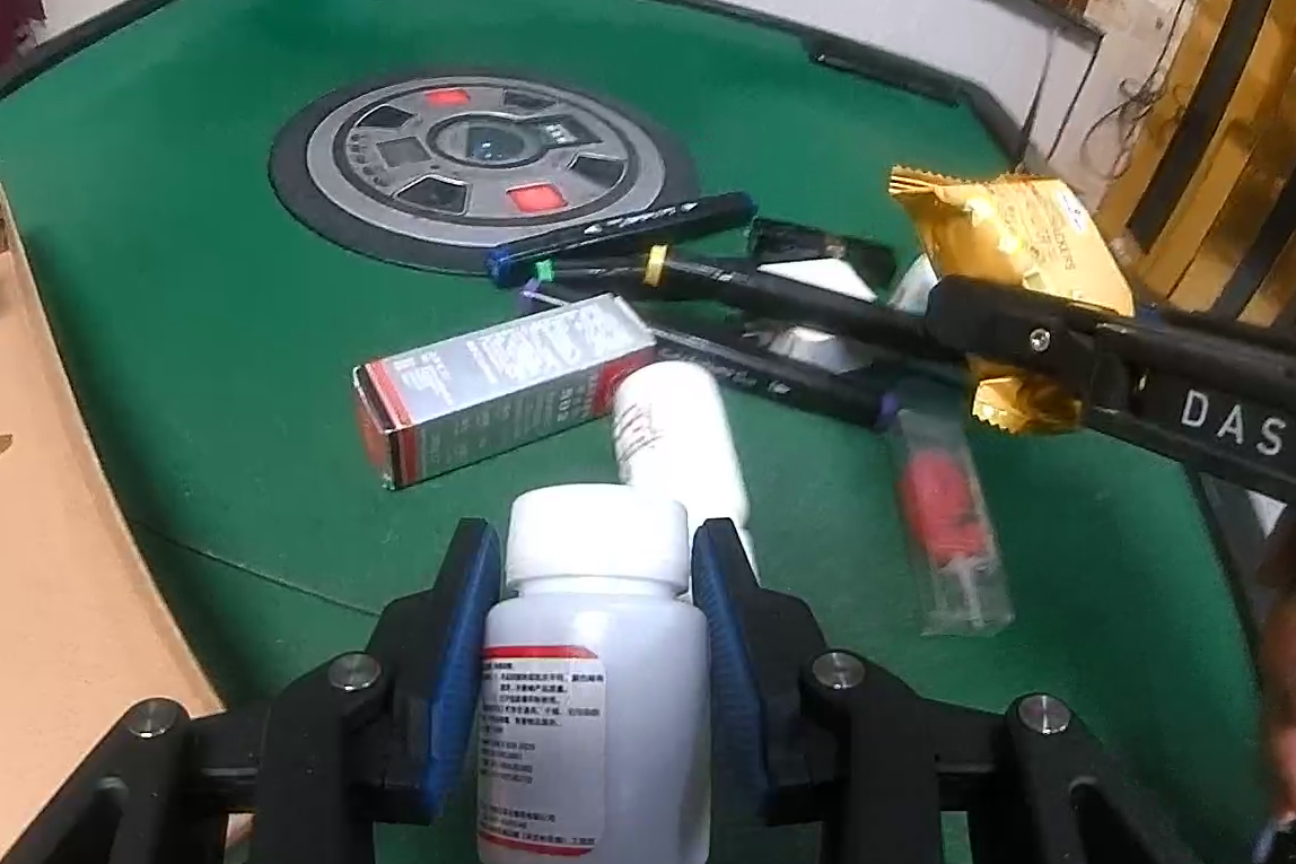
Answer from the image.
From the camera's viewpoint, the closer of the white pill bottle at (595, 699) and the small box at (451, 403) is the white pill bottle.
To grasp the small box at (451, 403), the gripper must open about 3.8 centimetres.
